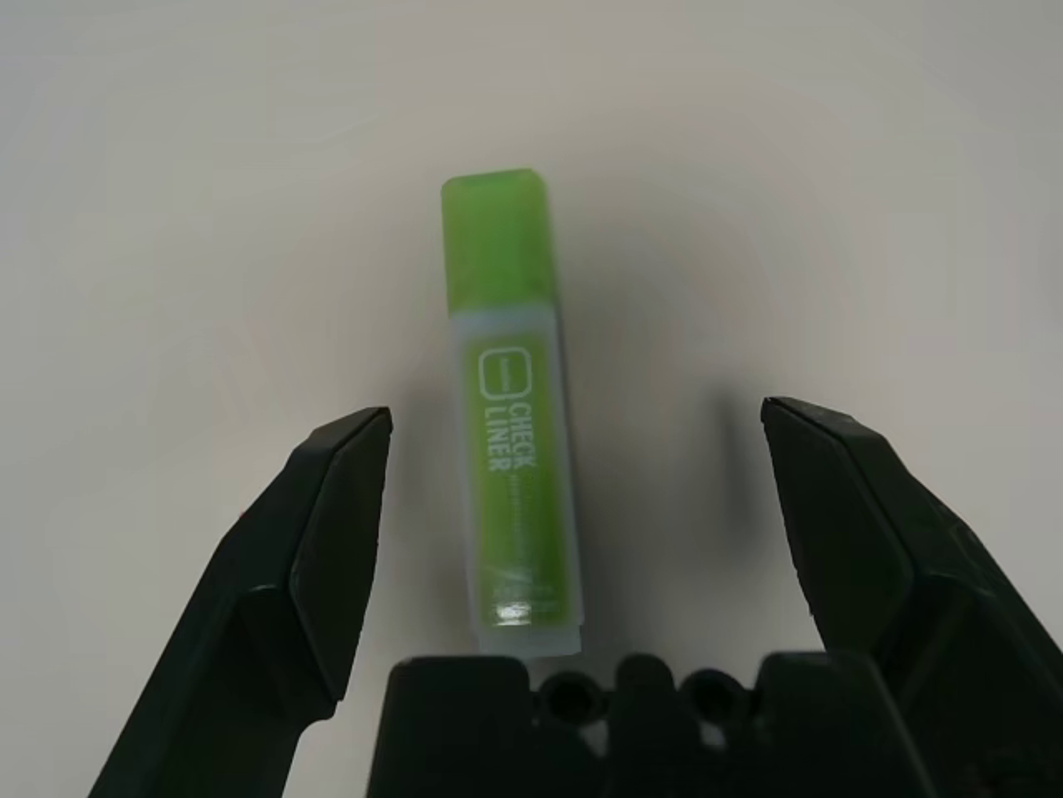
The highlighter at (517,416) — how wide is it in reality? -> around 0.9 inches
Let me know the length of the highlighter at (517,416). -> around 4.4 inches
